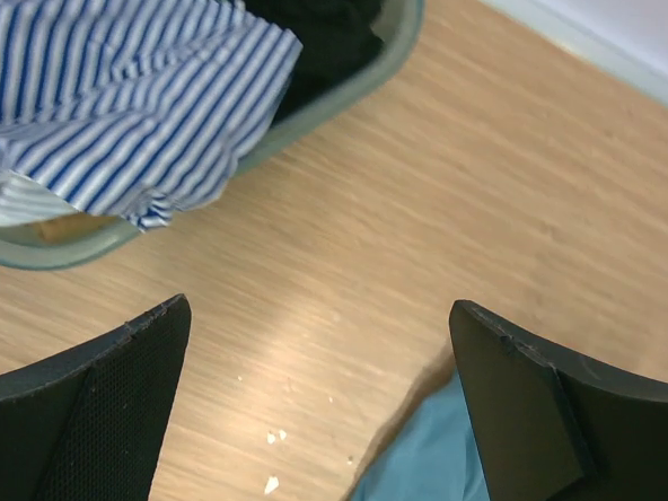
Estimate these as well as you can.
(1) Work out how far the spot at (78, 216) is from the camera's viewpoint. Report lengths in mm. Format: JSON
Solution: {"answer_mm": 291}
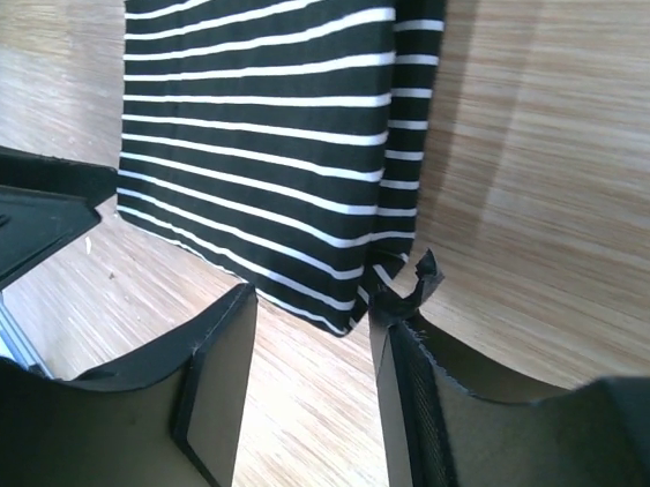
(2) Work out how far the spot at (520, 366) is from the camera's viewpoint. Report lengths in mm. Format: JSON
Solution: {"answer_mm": 140}
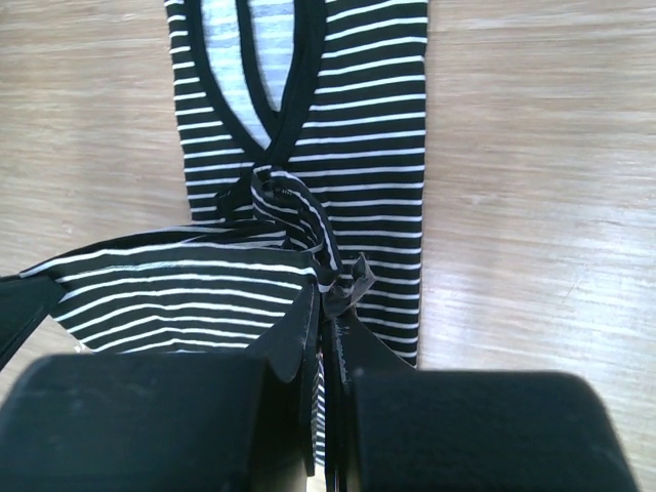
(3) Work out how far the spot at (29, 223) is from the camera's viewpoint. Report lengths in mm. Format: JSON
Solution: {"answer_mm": 366}
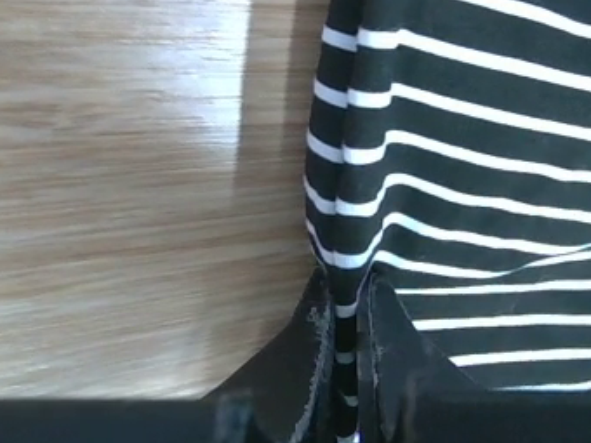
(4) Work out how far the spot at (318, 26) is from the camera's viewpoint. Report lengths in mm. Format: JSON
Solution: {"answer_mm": 126}
